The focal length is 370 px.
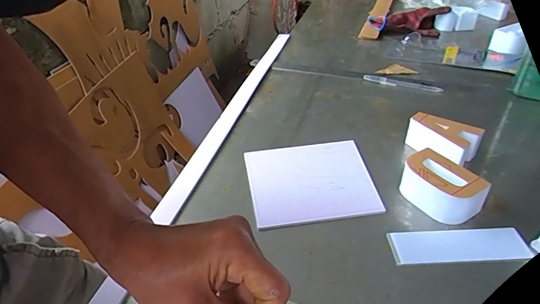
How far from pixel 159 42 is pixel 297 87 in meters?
0.99

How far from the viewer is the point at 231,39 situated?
226.7cm

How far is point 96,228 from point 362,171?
1.059ft

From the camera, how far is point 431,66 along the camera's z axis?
75.0 cm

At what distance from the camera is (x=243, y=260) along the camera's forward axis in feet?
0.78

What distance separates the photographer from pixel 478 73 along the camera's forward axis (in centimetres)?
73.8

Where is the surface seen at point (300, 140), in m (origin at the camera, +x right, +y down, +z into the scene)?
(0.045, -0.016, 0.538)

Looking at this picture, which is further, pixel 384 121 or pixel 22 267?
pixel 384 121

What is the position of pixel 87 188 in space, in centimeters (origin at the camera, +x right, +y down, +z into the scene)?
(-12.8, 2.6, 26.0)

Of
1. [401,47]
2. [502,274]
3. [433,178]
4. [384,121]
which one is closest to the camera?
[502,274]

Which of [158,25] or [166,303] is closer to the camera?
[166,303]

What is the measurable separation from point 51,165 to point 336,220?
28.6 cm

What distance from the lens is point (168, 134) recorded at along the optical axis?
151.0cm

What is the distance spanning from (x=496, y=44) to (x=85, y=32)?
1.14 m

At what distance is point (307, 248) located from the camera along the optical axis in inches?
15.35

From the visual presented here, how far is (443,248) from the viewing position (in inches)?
15.15

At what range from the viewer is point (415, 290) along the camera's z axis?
1.144ft

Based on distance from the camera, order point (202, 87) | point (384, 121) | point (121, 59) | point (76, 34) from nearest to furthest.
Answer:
point (384, 121), point (76, 34), point (121, 59), point (202, 87)

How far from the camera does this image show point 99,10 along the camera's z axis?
1.16 m

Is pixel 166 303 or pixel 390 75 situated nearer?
pixel 166 303

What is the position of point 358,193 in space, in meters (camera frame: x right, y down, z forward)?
(0.106, 0.050, 0.445)

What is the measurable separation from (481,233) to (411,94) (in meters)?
0.32

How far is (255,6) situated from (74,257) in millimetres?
2246
